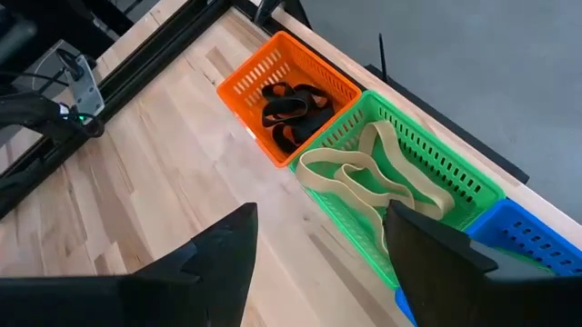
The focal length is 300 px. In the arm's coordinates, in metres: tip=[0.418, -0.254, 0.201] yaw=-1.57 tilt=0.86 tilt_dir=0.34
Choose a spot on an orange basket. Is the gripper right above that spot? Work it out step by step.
Orange basket: at (251, 74)
Where the gripper would land: (376, 262)
Gap right in the image ≈ -0.131 m
Gap up in the image ≈ 0.235 m
Image right, in the arm's axes = (cos(yaw), sin(yaw)) = (cos(-1.57), sin(-1.57)) = (0.001, -1.000)
Image up, in the arm's axes = (-sin(yaw), cos(yaw)) = (1.000, 0.001)
Move = gap right * image right + gap up * image up = -0.131 * (0.001, -1.000) + 0.235 * (1.000, 0.001) = (0.235, 0.131) m
Target = tip + move = (0.418, -0.254) + (0.235, 0.131) = (0.653, -0.123) m
Length of the move = sqrt(0.235^2 + 0.131^2) = 0.269 m
Lined up (within 0.02 m)? 0.269 >= 0.02, so no
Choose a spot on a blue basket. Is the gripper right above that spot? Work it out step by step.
Blue basket: at (532, 237)
Where the gripper would land: (376, 262)
Gap right in the image ≈ 0.112 m
Gap up in the image ≈ 0.014 m
Image right, in the arm's axes = (cos(yaw), sin(yaw)) = (cos(-1.57), sin(-1.57)) = (0.001, -1.000)
Image up, in the arm's axes = (-sin(yaw), cos(yaw)) = (1.000, 0.001)
Move = gap right * image right + gap up * image up = 0.112 * (0.001, -1.000) + 0.014 * (1.000, 0.001) = (0.014, -0.112) m
Target = tip + move = (0.418, -0.254) + (0.014, -0.112) = (0.432, -0.366) m
Length of the move = sqrt(0.014^2 + (-0.112)^2) = 0.113 m
Lined up (within 0.02 m)? 0.113 >= 0.02, so no
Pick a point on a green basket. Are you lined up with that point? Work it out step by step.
Green basket: at (449, 177)
Where the gripper would land: (376, 262)
Gap right in the image ≈ 0.069 m
Gap up in the image ≈ 0.073 m
Image right, in the arm's axes = (cos(yaw), sin(yaw)) = (cos(-1.57), sin(-1.57)) = (0.001, -1.000)
Image up, in the arm's axes = (-sin(yaw), cos(yaw)) = (1.000, 0.001)
Move = gap right * image right + gap up * image up = 0.069 * (0.001, -1.000) + 0.073 * (1.000, 0.001) = (0.073, -0.069) m
Target = tip + move = (0.418, -0.254) + (0.073, -0.069) = (0.491, -0.323) m
Length of the move = sqrt(0.073^2 + (-0.069)^2) = 0.100 m
Lined up (within 0.02 m)? 0.100 >= 0.02, so no
